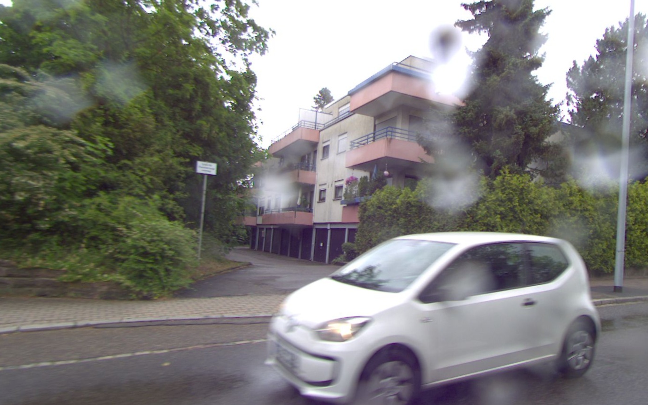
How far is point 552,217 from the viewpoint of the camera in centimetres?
1323

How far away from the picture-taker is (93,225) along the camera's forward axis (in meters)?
9.28

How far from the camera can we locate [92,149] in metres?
9.47

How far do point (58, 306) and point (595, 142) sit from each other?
22.3 m

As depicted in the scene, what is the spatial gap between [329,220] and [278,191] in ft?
25.3

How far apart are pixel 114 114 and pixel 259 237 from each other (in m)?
36.1

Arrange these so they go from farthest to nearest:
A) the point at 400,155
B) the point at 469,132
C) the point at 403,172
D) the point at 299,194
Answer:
the point at 299,194
the point at 403,172
the point at 400,155
the point at 469,132

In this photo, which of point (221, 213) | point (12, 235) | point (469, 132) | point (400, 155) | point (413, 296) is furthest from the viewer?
point (400, 155)

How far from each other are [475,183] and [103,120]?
30.3 feet

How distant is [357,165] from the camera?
78.0ft

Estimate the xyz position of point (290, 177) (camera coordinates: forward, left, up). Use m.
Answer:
(32.51, 2.24, 1.65)

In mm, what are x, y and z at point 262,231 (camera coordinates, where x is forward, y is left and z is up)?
(44727, 5695, -2679)

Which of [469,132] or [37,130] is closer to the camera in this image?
[37,130]

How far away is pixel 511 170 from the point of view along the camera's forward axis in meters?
13.5

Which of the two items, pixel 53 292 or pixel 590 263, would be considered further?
pixel 53 292

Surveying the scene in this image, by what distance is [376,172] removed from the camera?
1988 centimetres

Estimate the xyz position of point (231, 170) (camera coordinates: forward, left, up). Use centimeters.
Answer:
(1476, 282, 93)

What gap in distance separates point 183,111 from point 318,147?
17.6 meters

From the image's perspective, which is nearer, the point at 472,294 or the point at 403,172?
the point at 472,294

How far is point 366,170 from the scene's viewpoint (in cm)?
2449

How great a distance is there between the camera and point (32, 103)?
10.1m

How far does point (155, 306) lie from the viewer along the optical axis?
25.4ft

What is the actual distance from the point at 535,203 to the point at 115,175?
10.6 meters
